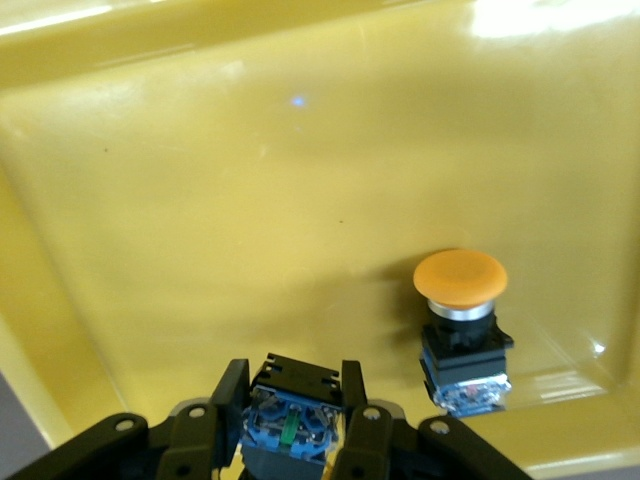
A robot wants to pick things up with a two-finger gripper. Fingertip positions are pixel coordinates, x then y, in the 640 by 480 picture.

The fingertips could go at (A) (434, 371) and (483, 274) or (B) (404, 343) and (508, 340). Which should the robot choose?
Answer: B

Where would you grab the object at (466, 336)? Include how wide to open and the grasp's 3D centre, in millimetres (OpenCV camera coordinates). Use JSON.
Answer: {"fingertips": [[399, 336], [517, 315]], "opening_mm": 61, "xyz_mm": [69, 43, 197]}

